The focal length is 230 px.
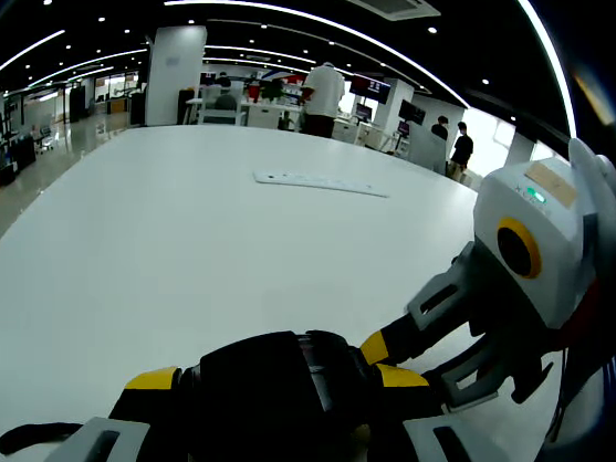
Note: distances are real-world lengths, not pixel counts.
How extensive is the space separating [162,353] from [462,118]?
6.90 m

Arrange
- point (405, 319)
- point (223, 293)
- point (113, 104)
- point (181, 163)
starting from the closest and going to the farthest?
1. point (405, 319)
2. point (223, 293)
3. point (181, 163)
4. point (113, 104)

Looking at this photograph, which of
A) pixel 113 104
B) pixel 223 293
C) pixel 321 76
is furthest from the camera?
pixel 113 104

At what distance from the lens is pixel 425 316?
0.12 meters

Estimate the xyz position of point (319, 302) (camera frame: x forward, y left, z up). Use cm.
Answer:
(19.8, -1.0, -6.2)

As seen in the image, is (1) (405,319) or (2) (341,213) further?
(2) (341,213)

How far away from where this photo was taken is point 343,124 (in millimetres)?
3820

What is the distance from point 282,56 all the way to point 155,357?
7.01 m

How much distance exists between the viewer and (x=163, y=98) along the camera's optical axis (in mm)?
3670

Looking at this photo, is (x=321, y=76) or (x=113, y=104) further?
(x=113, y=104)

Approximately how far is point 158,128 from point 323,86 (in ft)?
8.30

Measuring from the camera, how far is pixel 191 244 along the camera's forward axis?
218 mm

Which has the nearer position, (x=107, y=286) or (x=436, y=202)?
(x=107, y=286)

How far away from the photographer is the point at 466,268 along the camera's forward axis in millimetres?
117

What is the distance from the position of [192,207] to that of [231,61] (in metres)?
6.76

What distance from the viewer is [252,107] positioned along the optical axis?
9.148 ft

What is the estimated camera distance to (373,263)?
26.6cm

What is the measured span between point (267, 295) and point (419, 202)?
0.47m

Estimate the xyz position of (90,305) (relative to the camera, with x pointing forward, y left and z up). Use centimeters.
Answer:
(12.4, 18.1, -5.7)

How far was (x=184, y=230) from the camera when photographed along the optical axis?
0.23 meters

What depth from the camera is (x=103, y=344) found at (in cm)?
10.6

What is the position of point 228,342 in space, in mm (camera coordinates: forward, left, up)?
(146, 56, -78)

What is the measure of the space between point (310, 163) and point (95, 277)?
0.48 meters
